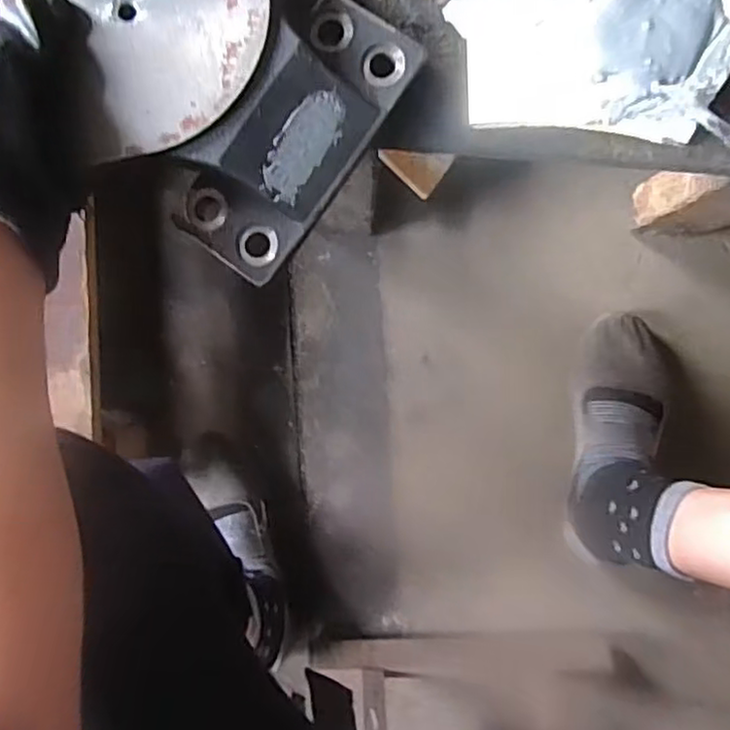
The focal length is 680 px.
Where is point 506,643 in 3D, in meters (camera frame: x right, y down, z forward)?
(0.135, 0.268, 0.691)

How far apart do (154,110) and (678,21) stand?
0.841 ft

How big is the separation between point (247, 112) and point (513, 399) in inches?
17.58

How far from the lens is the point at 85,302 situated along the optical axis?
546 mm

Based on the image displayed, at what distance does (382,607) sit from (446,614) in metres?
0.064

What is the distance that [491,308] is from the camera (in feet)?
2.239

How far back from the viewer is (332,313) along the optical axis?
0.687m

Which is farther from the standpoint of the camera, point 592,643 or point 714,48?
point 592,643

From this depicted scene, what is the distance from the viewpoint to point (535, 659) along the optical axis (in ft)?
2.245

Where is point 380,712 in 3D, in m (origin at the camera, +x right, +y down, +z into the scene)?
(0.012, 0.322, 0.658)

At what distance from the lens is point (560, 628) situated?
0.684m

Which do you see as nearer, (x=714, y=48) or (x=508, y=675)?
(x=714, y=48)

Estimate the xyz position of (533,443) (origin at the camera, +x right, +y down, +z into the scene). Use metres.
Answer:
(0.161, 0.075, 0.681)

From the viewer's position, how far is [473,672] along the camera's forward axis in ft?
2.269

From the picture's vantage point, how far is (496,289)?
2.230 ft

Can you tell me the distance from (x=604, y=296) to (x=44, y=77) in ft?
1.742

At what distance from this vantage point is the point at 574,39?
1.103 feet

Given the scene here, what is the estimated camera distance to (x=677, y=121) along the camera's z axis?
1.104ft

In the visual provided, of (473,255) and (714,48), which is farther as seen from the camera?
(473,255)

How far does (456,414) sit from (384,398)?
73mm

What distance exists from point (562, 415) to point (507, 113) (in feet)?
1.283
